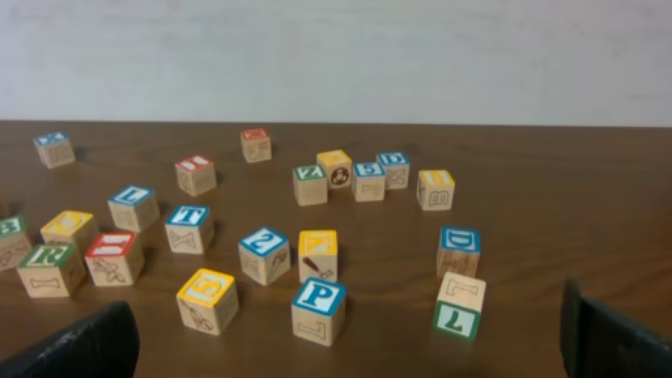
How far is the green-lettered cube @ 459,306 from me, looking through this camera?
0.290 meters

Quick one: depth of pixel 106,182?
0.477 meters

Does pixel 545,300 sit beyond the 0.5 meters mark from the camera? Reply YES or NO.
NO

Give the depth of pixel 442,66 relative to the camera.
0.585 meters

What's the distance from my viewpoint to pixel 220,7?
0.546 meters

From this vantage point, how far off is pixel 242,144?
0.514 meters

distance from camera to pixel 310,250?
0.333 meters

If I'm looking through this camera, how far away is pixel 132,293?
0.336 meters

